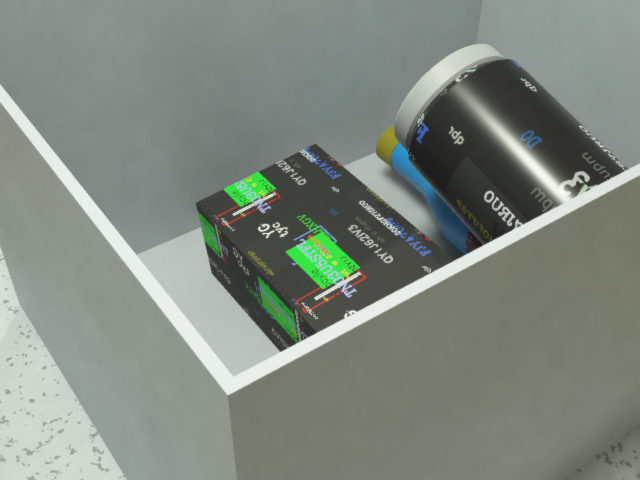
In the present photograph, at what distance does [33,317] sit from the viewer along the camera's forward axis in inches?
20.80

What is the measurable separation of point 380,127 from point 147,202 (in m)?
0.20

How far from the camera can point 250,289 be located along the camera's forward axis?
521 millimetres

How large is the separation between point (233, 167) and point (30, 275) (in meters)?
0.18

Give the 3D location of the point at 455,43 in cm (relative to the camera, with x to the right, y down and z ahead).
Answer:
(10.7, -15.5, 66.9)

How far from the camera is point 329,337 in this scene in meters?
0.25

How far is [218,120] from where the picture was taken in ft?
1.87

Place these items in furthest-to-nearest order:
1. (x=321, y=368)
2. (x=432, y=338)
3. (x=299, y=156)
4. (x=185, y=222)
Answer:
(x=185, y=222) > (x=299, y=156) > (x=432, y=338) > (x=321, y=368)

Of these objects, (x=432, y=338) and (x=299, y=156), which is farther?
(x=299, y=156)

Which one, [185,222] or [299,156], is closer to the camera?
[299,156]

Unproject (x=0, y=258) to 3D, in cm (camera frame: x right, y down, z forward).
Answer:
(-22.5, 1.3, 59.6)

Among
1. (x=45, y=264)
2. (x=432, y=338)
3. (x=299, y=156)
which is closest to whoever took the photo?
(x=432, y=338)

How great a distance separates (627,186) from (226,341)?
29.6cm

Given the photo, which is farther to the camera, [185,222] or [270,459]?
[185,222]

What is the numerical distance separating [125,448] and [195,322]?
5.26 inches

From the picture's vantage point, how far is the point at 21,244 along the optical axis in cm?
44.9

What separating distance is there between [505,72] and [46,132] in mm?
266

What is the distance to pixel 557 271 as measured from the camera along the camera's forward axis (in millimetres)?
314

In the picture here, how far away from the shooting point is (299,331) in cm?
47.8

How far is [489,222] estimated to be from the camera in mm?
457

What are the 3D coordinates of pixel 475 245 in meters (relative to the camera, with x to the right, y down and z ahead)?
(0.102, 0.004, 0.555)

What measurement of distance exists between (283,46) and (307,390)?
356 mm

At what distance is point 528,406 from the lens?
0.37 m
